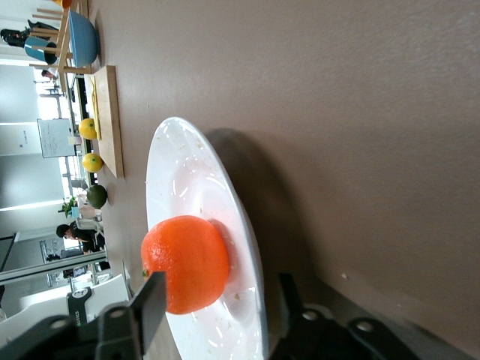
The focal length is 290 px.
Relative to the gripper, the plate at <189, 183> is on the left.
In the image, the sideways direction away from the orange at <184, 247> for the gripper is right.
Gripper direction (vertical, image) to get closer to the plate at <189, 183>: up.
